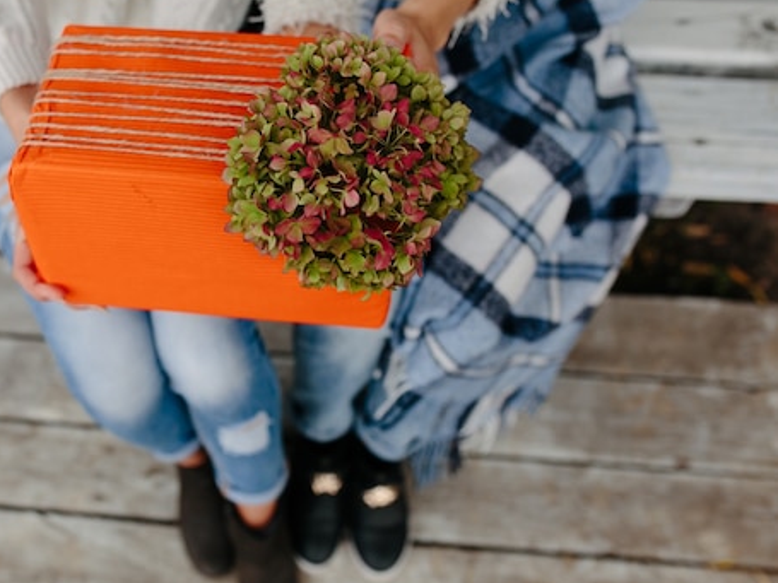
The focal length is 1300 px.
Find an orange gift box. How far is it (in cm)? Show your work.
Location: (156, 176)
Edge pixels: (64, 33), (252, 317)
Apparent size = sqrt((252 - 64)^2 + (317 - 33)^2) = 341 px
Physical size ≈ 28.4 cm
Distance = focal length * physical size / apparent size = 1300 * 28.4 / 341 = 108.3 cm
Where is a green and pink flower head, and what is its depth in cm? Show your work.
Location: (349, 164)
Edge pixels: (301, 281), (397, 52)
Apparent size = sqrt((397 - 301)^2 + (281 - 52)^2) = 248 px
Physical size ≈ 18.7 cm
Distance = focal length * physical size / apparent size = 1300 * 18.7 / 248 = 98.0 cm
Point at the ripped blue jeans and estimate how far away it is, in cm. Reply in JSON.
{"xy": [147, 354], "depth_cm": 132.5}
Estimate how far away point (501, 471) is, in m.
1.625
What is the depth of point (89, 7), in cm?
128.6
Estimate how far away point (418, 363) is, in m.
1.411
